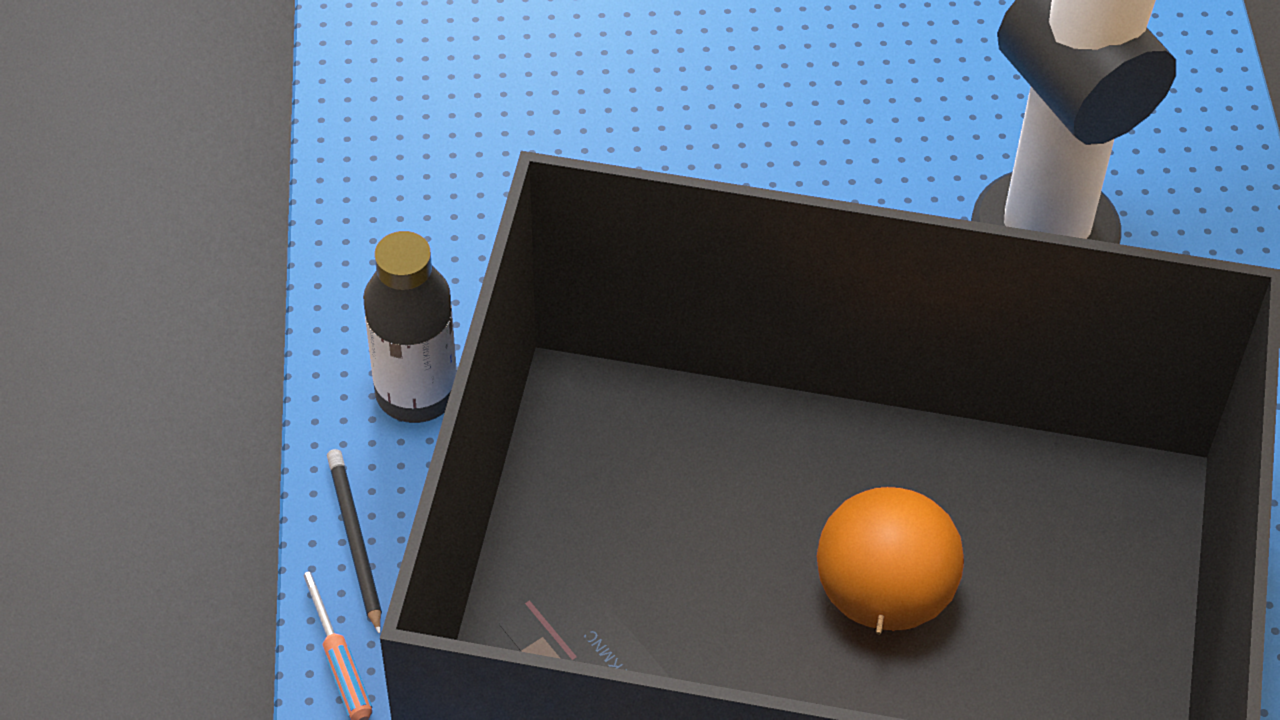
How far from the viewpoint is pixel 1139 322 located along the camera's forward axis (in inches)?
52.47

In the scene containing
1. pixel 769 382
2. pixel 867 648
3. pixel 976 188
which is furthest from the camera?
pixel 976 188

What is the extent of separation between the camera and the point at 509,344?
1.36 metres

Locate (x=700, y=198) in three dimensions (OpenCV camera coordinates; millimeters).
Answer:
(32, -85, 1320)

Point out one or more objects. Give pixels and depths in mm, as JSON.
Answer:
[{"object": "bottle", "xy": [409, 330], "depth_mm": 1357}]

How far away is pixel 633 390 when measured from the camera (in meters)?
1.44

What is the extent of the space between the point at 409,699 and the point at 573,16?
57.1cm

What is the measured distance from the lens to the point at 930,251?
4.326ft

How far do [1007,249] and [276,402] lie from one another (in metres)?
1.06

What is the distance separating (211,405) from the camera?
7.318ft

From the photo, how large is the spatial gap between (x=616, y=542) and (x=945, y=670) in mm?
192

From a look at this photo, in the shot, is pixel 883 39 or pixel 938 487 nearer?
pixel 938 487

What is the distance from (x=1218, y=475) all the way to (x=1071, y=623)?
0.11 m

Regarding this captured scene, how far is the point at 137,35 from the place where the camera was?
2.49 metres

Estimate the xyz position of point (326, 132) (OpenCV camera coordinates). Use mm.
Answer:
(-194, -141, 1555)

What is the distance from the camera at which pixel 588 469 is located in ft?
4.62

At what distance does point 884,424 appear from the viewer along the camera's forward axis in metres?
1.43

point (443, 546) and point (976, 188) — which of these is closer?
point (443, 546)
